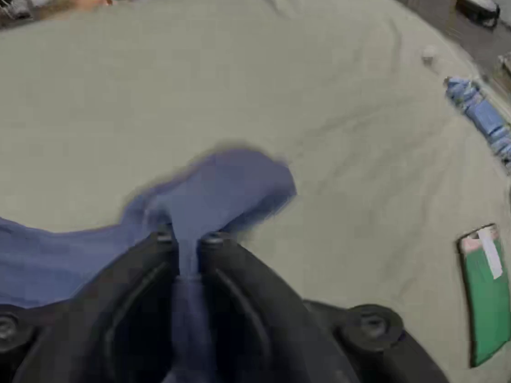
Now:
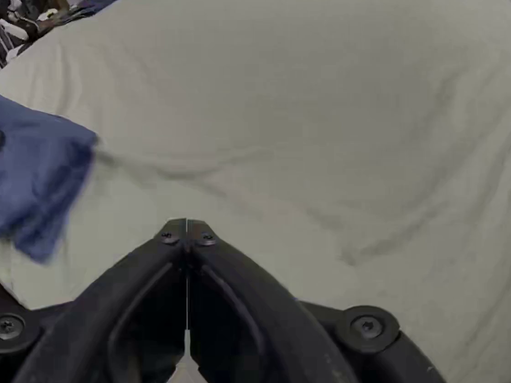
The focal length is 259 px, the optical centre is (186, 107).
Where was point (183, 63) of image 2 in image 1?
out of view
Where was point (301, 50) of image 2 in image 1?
[75, 162]
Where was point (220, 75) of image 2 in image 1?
out of view
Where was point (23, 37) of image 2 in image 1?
out of view
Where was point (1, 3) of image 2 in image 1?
out of view
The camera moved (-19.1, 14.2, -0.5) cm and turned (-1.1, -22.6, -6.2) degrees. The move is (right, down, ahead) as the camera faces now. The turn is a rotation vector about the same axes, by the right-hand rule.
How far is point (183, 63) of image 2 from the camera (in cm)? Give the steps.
Match in image 1: out of view, so can't triangulate
Estimated depth ≈ 43.1 cm
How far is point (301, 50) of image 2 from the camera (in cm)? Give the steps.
Match in image 1: (75, 162)
Lens distortion: too large to triangulate
Estimated depth ≈ 35.7 cm
